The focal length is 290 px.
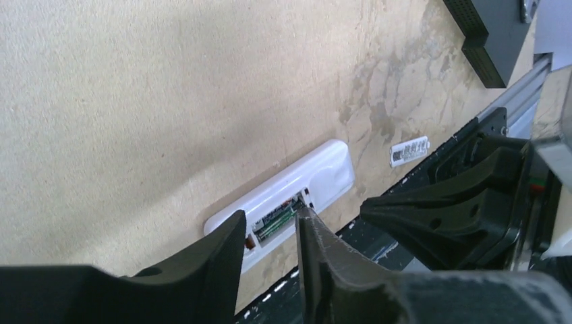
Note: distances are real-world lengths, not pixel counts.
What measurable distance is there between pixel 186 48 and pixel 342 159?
0.454ft

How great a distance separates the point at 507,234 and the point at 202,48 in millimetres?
191

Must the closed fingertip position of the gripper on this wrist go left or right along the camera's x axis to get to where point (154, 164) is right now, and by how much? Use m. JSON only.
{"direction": "left", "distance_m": 0.073}

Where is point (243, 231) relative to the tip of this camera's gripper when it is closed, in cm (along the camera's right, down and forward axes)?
(-1.5, 0.8, -0.8)

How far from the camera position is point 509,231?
5.28 inches

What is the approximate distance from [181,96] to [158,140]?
3.0cm

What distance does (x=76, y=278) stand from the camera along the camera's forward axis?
0.033m

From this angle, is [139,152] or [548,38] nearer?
[139,152]

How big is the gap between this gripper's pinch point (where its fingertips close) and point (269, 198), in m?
0.053

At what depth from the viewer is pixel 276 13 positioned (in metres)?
0.198

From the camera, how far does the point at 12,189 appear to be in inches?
5.38

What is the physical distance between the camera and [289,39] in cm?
20.7

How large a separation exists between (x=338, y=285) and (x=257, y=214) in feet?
0.478

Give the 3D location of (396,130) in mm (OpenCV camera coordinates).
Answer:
(111, -36, 304)

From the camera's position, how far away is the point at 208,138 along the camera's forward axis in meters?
0.188

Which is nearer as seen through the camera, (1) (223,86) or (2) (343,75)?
(1) (223,86)

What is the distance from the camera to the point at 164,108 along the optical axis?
16.9 centimetres

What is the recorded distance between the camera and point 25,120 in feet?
0.442

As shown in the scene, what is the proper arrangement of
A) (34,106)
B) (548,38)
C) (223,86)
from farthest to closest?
(548,38) > (223,86) > (34,106)

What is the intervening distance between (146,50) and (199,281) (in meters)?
0.138

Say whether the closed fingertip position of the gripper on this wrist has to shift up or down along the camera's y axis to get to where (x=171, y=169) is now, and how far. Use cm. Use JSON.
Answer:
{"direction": "up", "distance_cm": 2.2}

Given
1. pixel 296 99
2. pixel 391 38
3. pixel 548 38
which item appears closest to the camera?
pixel 296 99

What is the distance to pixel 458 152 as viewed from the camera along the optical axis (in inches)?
14.68

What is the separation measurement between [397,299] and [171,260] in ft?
0.219

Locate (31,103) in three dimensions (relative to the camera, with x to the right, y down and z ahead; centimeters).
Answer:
(-12.2, -2.9, 13.5)

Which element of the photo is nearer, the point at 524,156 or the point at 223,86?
the point at 524,156

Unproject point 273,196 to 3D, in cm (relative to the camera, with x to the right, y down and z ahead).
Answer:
(-1.2, 2.2, 20.2)
